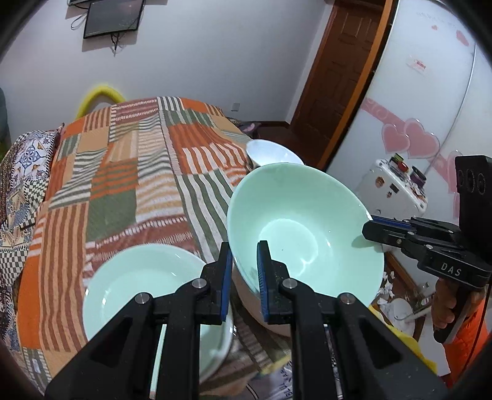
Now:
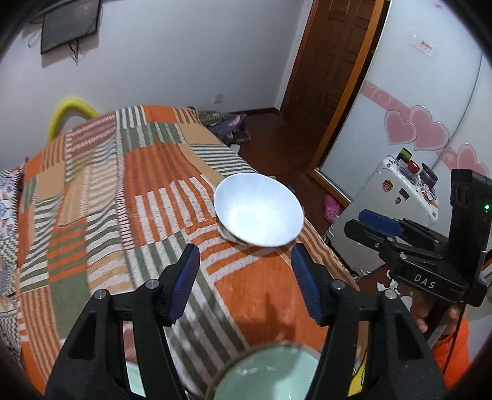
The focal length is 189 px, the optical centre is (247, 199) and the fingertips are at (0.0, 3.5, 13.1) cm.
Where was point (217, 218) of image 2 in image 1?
[245, 164]
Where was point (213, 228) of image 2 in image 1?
[242, 170]
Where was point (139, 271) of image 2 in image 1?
[186, 187]
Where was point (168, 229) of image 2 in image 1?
[209, 167]
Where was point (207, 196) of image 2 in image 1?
[238, 153]
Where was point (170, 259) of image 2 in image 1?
[210, 183]
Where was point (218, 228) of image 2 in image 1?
[246, 168]
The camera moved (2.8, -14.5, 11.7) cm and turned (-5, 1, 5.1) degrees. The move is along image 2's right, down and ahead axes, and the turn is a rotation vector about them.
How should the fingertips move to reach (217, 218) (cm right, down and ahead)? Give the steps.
In image 1: (245, 164)
Lens distortion: small
Corrected for the turn = (245, 164) rotated by (5, -1, -5.1) degrees = (238, 147)
Shift in y = 147 - 218 = -71 px
Pixels from centre = 147 - 199 = -52 px
Depth = (focal length * move down - pixels from centre * move ahead) / shift = (189 * (-14.5) - (-52) * 11.7) / (-71) = (-2740.5 - (-608.4)) / (-71) = -2132.1 / (-71) = 30.0 cm
Right of the camera = (x - centre x) * depth / focal length = (217 - 247) * 30.0 / 189 = -4.8 cm
Down from the camera = (y - centre y) * depth / focal length = (218 - 199) * 30.0 / 189 = 3.0 cm
Offset = (right, down, depth) - fingertips = (-4.8, 3.0, 30.0) - (0.0, 3.5, 13.1) = (-4.8, -0.5, 16.9) cm
If I closed now, would that point be between the fingertips? no
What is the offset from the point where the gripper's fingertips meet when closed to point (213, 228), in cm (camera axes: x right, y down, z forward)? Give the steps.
In image 1: (242, 170)
Lens distortion: small
Corrected for the turn = (242, 170) rotated by (5, -1, -5.1) degrees = (235, 154)
Shift in y = 154 - 228 = -74 px
Pixels from centre = 154 - 199 = -45 px
Depth = (focal length * move down - pixels from centre * move ahead) / shift = (189 * (-14.5) - (-45) * 11.7) / (-74) = (-2740.5 - (-526.5)) / (-74) = -2214 / (-74) = 29.9 cm
Right of the camera = (x - centre x) * depth / focal length = (213 - 247) * 29.9 / 189 = -5.4 cm
Down from the camera = (y - centre y) * depth / focal length = (228 - 199) * 29.9 / 189 = 4.6 cm
Offset = (right, down, depth) - fingertips = (-5.4, 4.6, 29.9) - (0.0, 3.5, 13.1) = (-5.4, 1.1, 16.8) cm
If I closed now, would that point be between the fingertips? no
